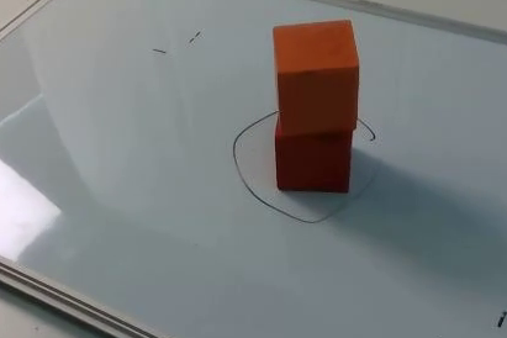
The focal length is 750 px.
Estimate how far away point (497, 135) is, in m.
0.545
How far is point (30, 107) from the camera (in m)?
0.624
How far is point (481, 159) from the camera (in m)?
0.530
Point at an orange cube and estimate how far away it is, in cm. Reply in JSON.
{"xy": [316, 53], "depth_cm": 45.9}
